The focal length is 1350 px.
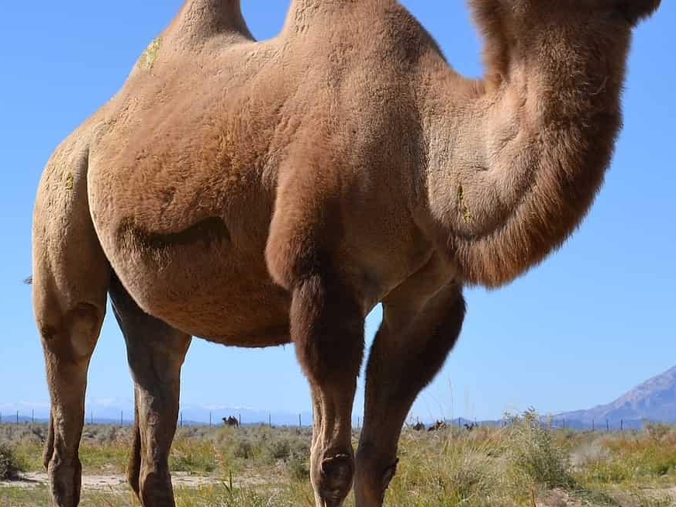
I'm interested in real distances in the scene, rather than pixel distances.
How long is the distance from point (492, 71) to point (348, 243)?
0.99 metres

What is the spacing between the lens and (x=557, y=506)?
12226mm

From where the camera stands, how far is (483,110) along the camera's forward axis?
587 cm

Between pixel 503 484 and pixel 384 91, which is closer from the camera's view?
pixel 384 91

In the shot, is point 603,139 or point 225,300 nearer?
point 603,139

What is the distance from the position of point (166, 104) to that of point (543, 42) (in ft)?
8.32

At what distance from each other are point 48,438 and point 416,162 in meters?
3.98

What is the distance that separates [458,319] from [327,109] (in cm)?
119

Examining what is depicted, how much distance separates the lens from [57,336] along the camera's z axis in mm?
8475

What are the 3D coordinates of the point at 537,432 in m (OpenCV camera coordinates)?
(2.23, 1.98, 15.37)

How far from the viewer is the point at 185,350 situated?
8.17 meters

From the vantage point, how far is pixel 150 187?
7.06 metres

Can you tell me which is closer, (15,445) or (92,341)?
(92,341)

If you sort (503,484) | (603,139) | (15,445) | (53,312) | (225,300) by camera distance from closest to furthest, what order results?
(603,139) → (225,300) → (53,312) → (503,484) → (15,445)

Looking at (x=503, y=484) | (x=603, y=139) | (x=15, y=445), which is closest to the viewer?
(x=603, y=139)

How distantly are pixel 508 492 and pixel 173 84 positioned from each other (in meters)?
6.95

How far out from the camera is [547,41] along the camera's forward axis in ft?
18.3

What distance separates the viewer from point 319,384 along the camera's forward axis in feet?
19.2

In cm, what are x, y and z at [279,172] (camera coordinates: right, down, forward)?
(-27, -38, 627)

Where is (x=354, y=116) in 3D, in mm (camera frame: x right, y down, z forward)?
(75, -622, 6095)

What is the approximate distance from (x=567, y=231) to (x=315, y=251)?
1.13 meters

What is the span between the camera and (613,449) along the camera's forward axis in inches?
798

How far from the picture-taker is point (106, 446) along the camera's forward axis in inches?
1465
